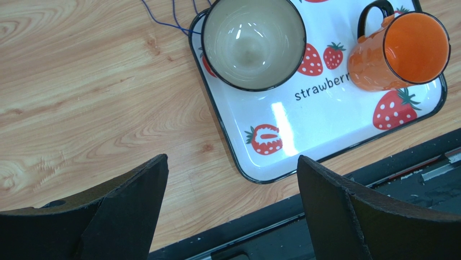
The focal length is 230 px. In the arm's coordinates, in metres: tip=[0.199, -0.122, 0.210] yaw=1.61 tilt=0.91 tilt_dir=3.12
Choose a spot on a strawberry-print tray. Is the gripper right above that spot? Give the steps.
Strawberry-print tray: pixel (316, 116)
Going straight down, the gripper lands at: (222, 148)
Offset right in the image ≈ 0.142 m
Offset up in the image ≈ 0.051 m
Image right, in the arm's axes = (cos(yaw), sin(yaw)) = (cos(1.61), sin(1.61)) = (-0.039, 0.999)
Image up, in the arm's axes = (-sin(yaw), cos(yaw)) = (-0.999, -0.039)
Move = offset right × image right + offset up × image up = 0.142 × (-0.039, 0.999) + 0.051 × (-0.999, -0.039) = (-0.056, 0.140) m
Target = tip + move = (0.199, -0.122) + (-0.056, 0.140) = (0.143, 0.018) m
Distance to move = √((-0.056)² + 0.140²) = 0.151 m
Lined up (within 0.02 m)? 0.151 ≥ 0.02, so no
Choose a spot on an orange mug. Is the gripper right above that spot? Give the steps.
Orange mug: pixel (399, 58)
Going straight down, the gripper lands at: (222, 148)
Offset right in the image ≈ 0.261 m
Offset up in the image ≈ 0.139 m
Image right, in the arm's axes = (cos(yaw), sin(yaw)) = (cos(1.61), sin(1.61)) = (-0.039, 0.999)
Image up, in the arm's axes = (-sin(yaw), cos(yaw)) = (-0.999, -0.039)
Move = offset right × image right + offset up × image up = 0.261 × (-0.039, 0.999) + 0.139 × (-0.999, -0.039) = (-0.149, 0.255) m
Target = tip + move = (0.199, -0.122) + (-0.149, 0.255) = (0.050, 0.133) m
Distance to move = √((-0.149)² + 0.255²) = 0.295 m
Lined up (within 0.02 m)? 0.295 ≥ 0.02, so no
